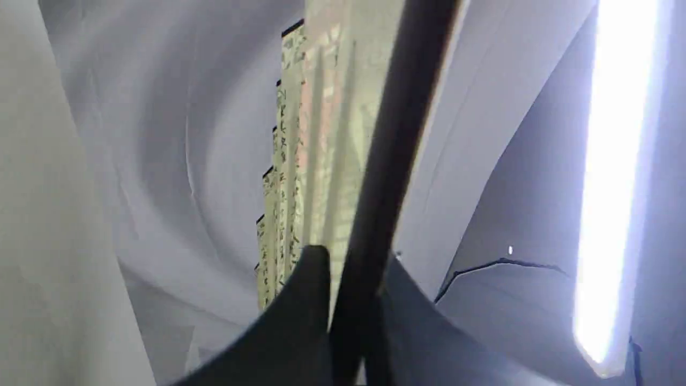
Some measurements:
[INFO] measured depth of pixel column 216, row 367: 2.6 in
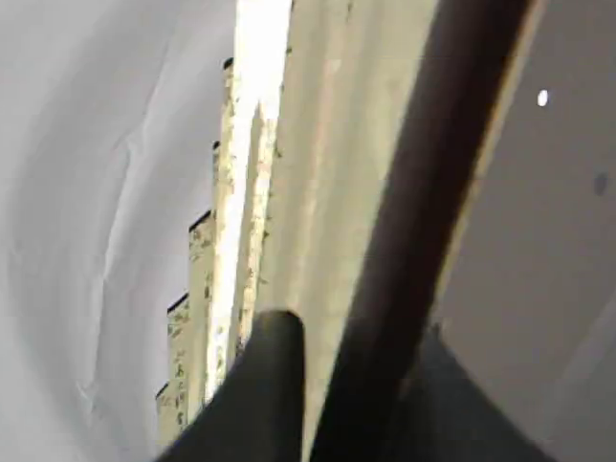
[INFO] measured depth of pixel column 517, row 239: 127.9 in
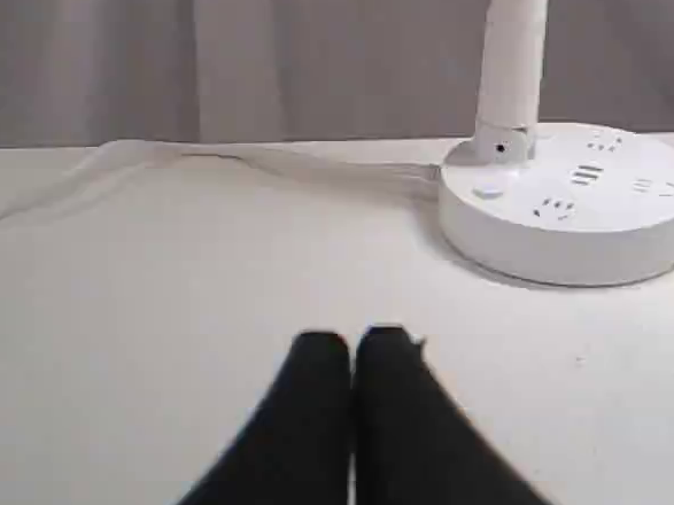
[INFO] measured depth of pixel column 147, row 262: 22.7 in
